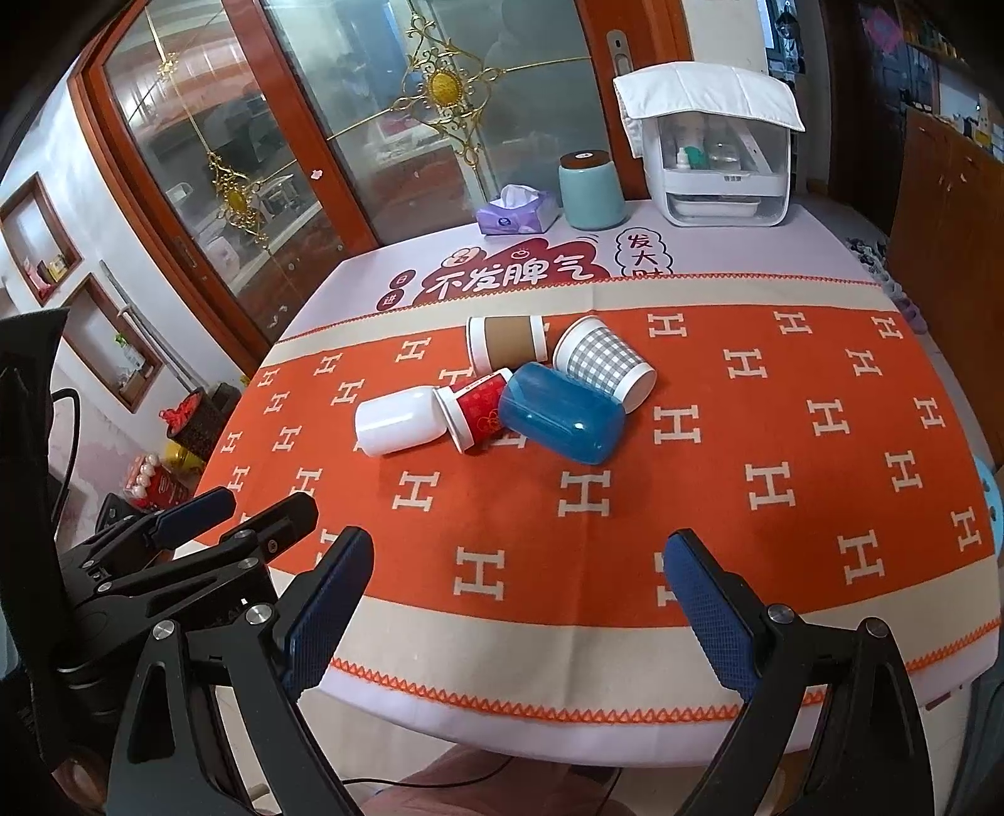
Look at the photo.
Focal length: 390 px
(1) What's the depth of the blue cup near <545, 406> in this frame?
Solution: I'd estimate 14 inches.
(2) Quick one: depth of the purple tissue pack?
Solution: It's about 26 inches away.
(3) The grey checked paper cup near <590, 352> or the brown-sleeved paper cup near <496, 341>, which one's closer?
Solution: The grey checked paper cup is nearer the lens.
(4) Give an estimate of the distance between the brown-sleeved paper cup near <496, 341> and the red paper cup near <469, 406>.
Solution: I'd say 4 inches.
